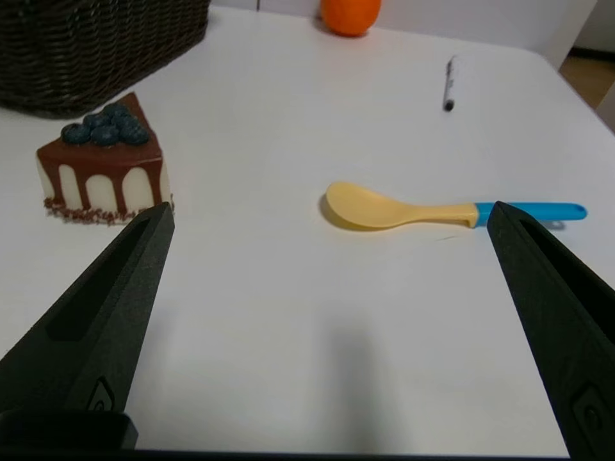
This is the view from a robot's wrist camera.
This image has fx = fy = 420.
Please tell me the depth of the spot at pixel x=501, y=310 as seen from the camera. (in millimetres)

Looks like 241 mm.

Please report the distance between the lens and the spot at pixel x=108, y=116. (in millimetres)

Somewhere near 236 mm.

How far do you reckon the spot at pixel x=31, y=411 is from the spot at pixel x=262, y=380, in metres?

Roughly 0.139 m in a straight line.

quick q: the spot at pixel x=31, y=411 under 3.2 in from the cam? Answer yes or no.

yes

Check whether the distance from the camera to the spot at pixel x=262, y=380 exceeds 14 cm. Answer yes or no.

yes

